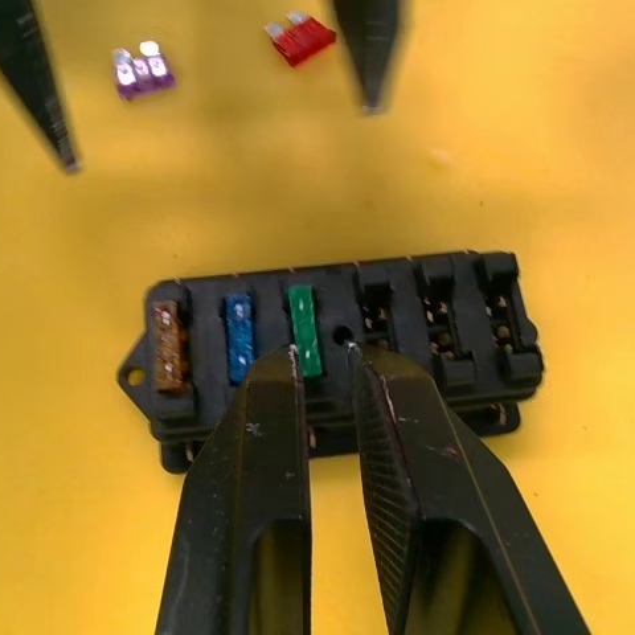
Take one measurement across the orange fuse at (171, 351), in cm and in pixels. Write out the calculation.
True span: about 2.2 cm
Opposite edges: (171, 300), (171, 393)
Span in pixels = 393 - 300 = 93 px
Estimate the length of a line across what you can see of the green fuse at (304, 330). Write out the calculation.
True span: about 2.2 cm
Opposite edges: (299, 286), (310, 377)
Span in pixels = sqrt((310 - 299)^2 + (377 - 286)^2) = 92 px
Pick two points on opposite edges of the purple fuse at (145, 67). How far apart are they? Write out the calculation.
True span: about 1.8 cm
Opposite edges: (114, 77), (166, 61)
Span in pixels = sqrt((166 - 114)^2 + (77 - 61)^2) = 54 px
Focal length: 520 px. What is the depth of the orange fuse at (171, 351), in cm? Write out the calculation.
Distance from the camera = focal length * true span / span in pixels = 520 * 2.2 / 93 = 12.3 cm
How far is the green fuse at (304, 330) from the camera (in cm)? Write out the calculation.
Distance from the camera = focal length * true span / span in pixels = 520 * 2.2 / 92 = 12.4 cm
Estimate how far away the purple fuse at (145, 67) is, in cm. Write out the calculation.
Distance from the camera = focal length * true span / span in pixels = 520 * 1.8 / 54 = 17.3 cm
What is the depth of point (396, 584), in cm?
6.5
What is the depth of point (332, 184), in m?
0.16
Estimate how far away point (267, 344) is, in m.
0.12
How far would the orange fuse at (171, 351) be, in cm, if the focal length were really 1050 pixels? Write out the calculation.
Distance from the camera = focal length * true span / span in pixels = 1050 * 2.2 / 93 = 24.8 cm
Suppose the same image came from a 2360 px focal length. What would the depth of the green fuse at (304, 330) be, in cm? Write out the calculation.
Distance from the camera = focal length * true span / span in pixels = 2360 * 2.2 / 92 = 56.4 cm
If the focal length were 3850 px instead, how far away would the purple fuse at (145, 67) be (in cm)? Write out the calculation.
Distance from the camera = focal length * true span / span in pixels = 3850 * 1.8 / 54 = 128.3 cm
